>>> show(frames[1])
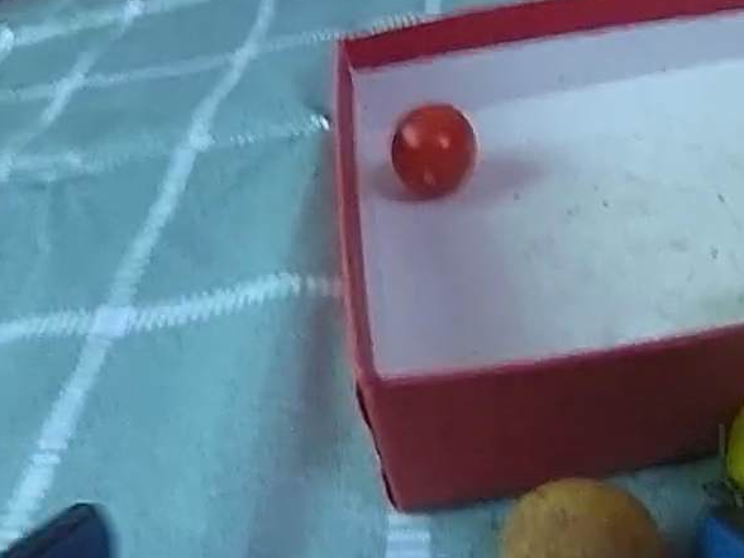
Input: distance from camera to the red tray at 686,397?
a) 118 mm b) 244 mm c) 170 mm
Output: c)
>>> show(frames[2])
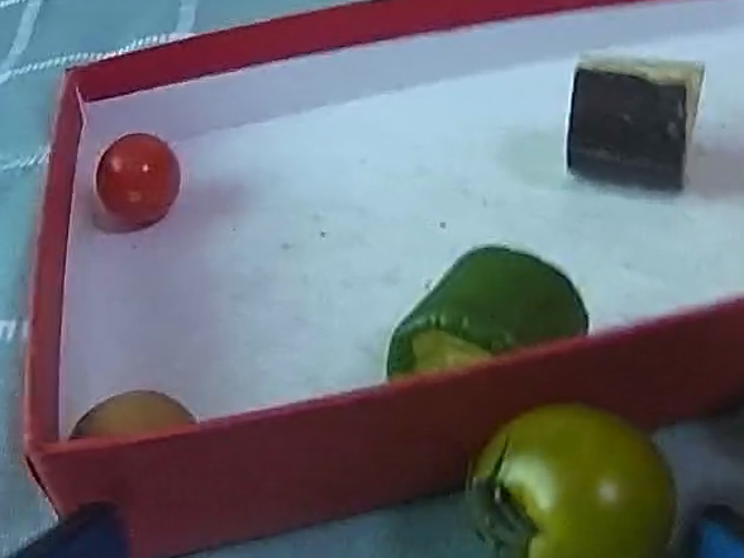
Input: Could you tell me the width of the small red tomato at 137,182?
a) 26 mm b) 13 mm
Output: a)
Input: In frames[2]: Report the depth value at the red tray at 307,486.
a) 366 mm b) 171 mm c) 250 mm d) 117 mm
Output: b)
